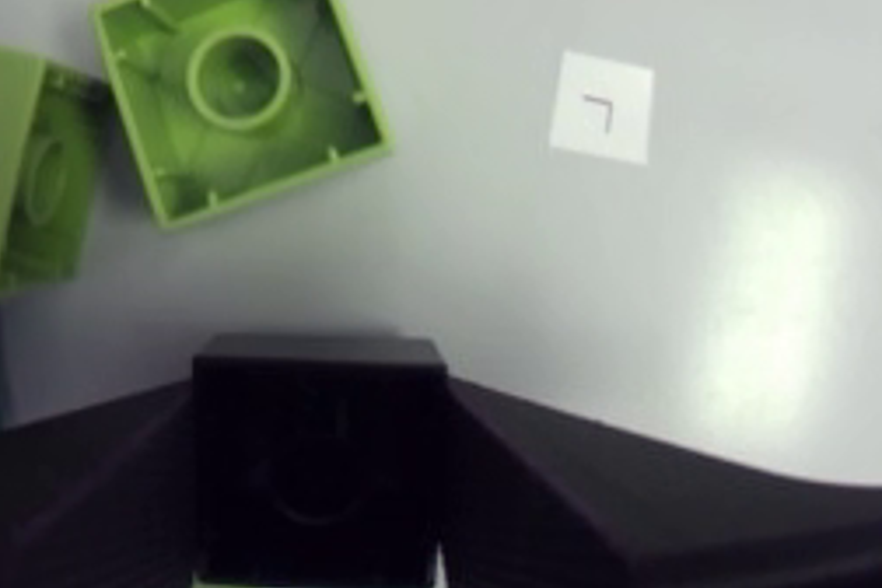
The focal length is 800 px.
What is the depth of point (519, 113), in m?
0.119
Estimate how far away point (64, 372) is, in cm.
12.3
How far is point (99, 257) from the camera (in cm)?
12.2
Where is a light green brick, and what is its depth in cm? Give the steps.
Pixel: (239, 71)
Endpoints: (124, 120), (347, 37)
Size in the image = √((347 − 124)² + (120 − 37)²) = 238 px
Actual size ≈ 3.1 cm
Distance = focal length × actual size / size in the image = 800 × 3.1 / 238 = 10.4 cm
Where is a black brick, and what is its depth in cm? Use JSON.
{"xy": [320, 456], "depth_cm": 9.8}
